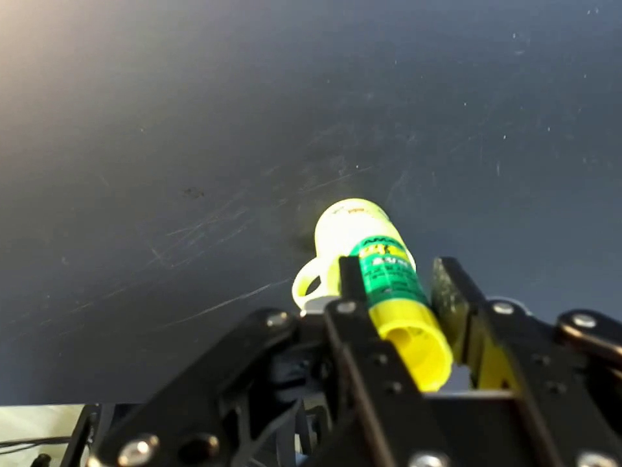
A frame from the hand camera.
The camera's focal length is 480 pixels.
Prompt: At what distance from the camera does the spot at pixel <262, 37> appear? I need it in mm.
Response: 426

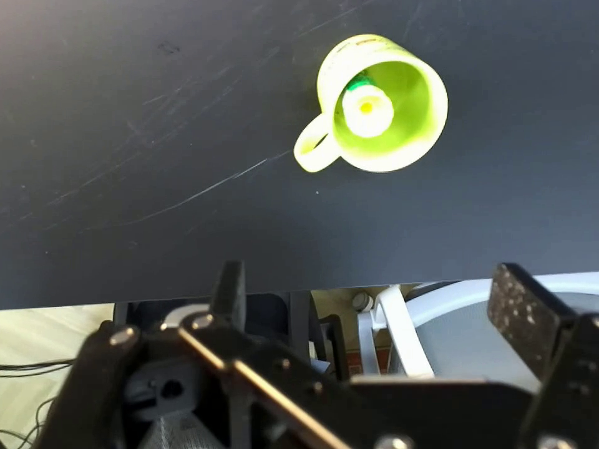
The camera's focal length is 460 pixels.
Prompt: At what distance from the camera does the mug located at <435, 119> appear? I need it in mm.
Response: 341

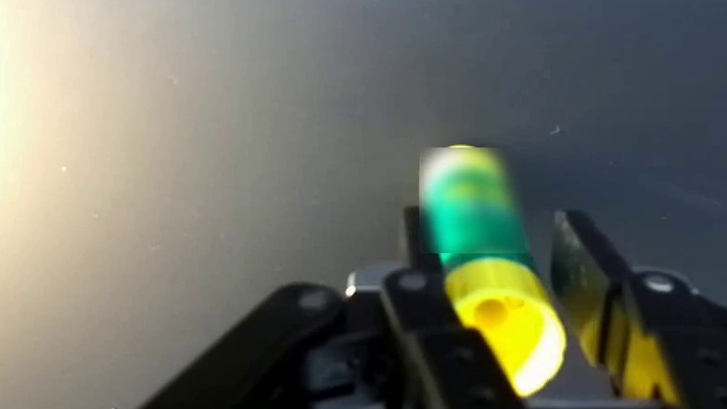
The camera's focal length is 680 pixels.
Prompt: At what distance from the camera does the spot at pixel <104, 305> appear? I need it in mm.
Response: 295

